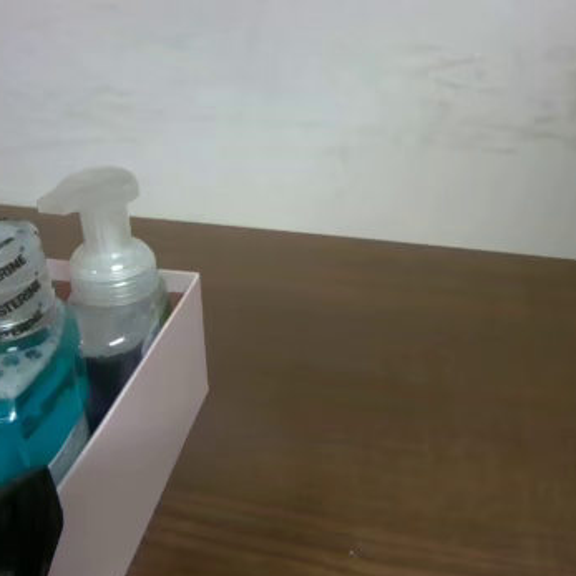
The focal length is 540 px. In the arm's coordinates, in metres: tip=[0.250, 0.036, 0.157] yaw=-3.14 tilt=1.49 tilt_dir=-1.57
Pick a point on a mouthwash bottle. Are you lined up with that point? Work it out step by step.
Mouthwash bottle: at (20, 389)
Spot straight below the gripper: below the picture
Offset right in the picture: about -0.094 m
Offset up in the picture: about 0.068 m
Picture right, in the arm's axes = (cos(yaw), sin(yaw)) = (cos(-3.14), sin(-3.14)) = (-1.000, -0.002)
Picture up, in the arm's axes = (-sin(yaw), cos(yaw)) = (0.002, -1.000)
Move = offset right * picture right + offset up * picture up = -0.094 * (-1.000, -0.002) + 0.068 * (0.002, -1.000) = (0.094, -0.068) m
New position = tip + move = (0.250, 0.036) + (0.094, -0.068) = (0.344, -0.032) m
Length of the move = sqrt(0.094^2 + (-0.068)^2) = 0.116 m
Lined up (within 0.02 m)? 0.116 >= 0.02, so no
